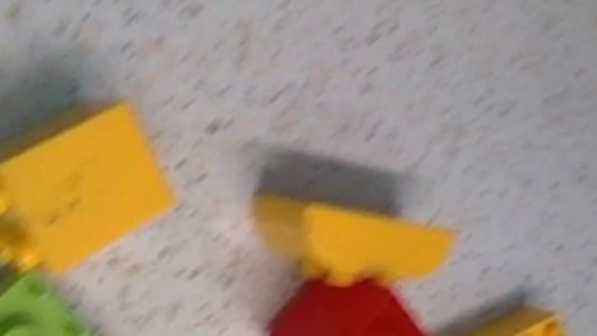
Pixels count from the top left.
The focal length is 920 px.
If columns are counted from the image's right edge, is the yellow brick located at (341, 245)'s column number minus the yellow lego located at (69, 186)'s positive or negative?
negative
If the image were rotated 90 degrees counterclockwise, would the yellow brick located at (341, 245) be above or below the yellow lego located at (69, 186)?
above
